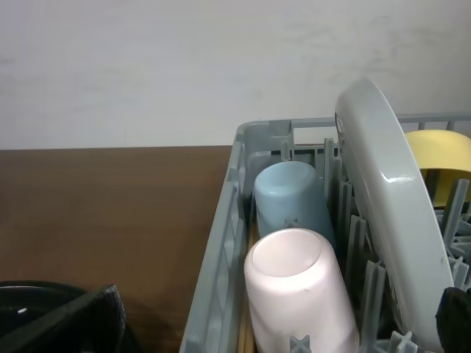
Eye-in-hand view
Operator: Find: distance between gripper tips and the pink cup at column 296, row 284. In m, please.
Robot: 0.105 meters.
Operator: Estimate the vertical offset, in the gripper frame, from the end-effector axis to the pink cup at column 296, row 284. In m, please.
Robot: 0.066 meters down.
